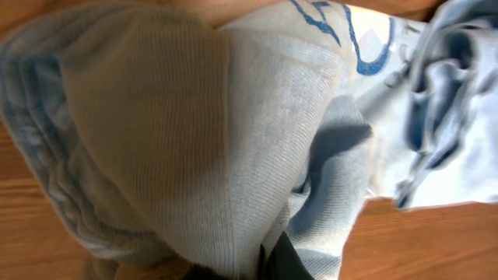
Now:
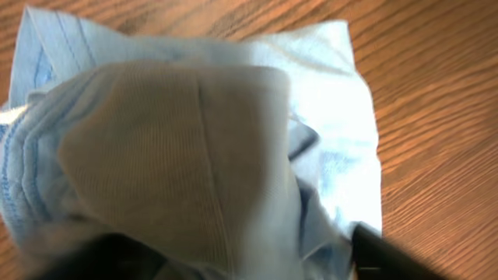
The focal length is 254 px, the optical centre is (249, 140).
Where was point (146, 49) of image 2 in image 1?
out of view
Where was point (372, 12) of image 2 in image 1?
out of view
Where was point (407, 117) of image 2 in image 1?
out of view
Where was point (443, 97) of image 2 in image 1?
out of view
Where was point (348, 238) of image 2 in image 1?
on the gripper
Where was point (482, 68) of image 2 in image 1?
out of view
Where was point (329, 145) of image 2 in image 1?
out of view
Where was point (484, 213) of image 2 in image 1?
out of view
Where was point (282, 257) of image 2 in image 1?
out of view
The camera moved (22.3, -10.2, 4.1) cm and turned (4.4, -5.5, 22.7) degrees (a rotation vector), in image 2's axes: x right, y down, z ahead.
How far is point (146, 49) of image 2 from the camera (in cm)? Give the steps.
Match in image 1: out of view, so can't triangulate
Depth by eye: about 13.9 cm
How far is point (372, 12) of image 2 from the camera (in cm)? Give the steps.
Match in image 1: out of view, so can't triangulate
Depth by eye: about 17.4 cm
